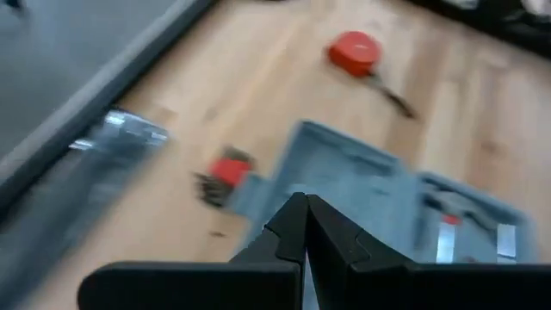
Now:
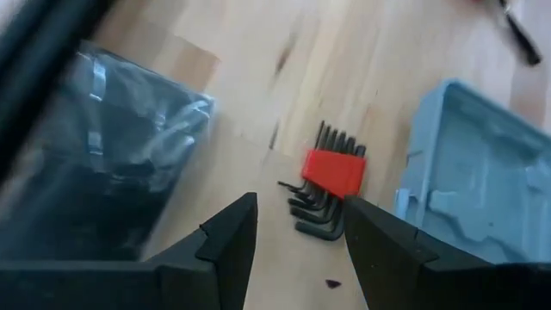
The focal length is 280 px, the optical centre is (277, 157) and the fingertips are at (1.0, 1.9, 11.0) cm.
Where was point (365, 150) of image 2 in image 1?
[256, 161]
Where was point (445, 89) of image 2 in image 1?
[300, 125]
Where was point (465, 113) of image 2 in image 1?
[326, 141]
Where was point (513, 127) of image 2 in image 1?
[365, 151]
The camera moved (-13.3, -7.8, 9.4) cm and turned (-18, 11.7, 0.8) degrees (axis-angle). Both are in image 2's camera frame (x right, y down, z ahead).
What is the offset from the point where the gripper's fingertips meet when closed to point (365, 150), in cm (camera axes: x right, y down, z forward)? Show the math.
Same point in image 1: (256, 161)
Lens distortion: small
With the camera's turn undone = (256, 161) rotated by (18, -11.7, -0.8) degrees = (193, 69)
Shift in x = 193 - 365 = -172 px
Pixels from centre = 193 - 277 = -84 px
Depth = (focal length × move right - pixels from centre × move ahead) / shift = (280 × (-13.3) - (-84) × 9.4) / (-172) = (-3724 - (-789.6)) / (-172) = -2934.4 / (-172) = 17.1 cm
Right of the camera = (x - centre x) × depth / focal length = (365 - 277) × 17.1 / 280 = 5.4 cm
Down from the camera = (y - centre y) × depth / focal length = (150 - 157) × 17.1 / 280 = -0.4 cm
Offset = (right, down, depth) - fingertips = (5.4, -0.4, 17.1) - (1.0, 1.9, 11.0) = (4.4, -2.3, 6.1) cm
Between the fingers? no
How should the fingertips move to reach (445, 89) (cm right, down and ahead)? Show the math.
Same point in image 1: (300, 125)
Lens distortion: small
With the camera's turn undone = (300, 125) rotated by (18, -11.7, -0.8) degrees = (240, 29)
Shift in x = 240 - 445 = -205 px
Pixels from centre = 240 - 277 = -37 px
Depth = (focal length × move right - pixels from centre × move ahead) / shift = (280 × (-13.3) - (-37) × 9.4) / (-205) = (-3724 - (-347.8)) / (-205) = -3376.2 / (-205) = 16.5 cm
Right of the camera = (x - centre x) × depth / focal length = (445 - 277) × 16.5 / 280 = 9.9 cm
Down from the camera = (y - centre y) × depth / focal length = (89 - 157) × 16.5 / 280 = -4.0 cm
Offset = (right, down, depth) - fingertips = (9.9, -4.0, 16.5) - (1.0, 1.9, 11.0) = (8.9, -5.9, 5.5) cm
Between the fingers? no
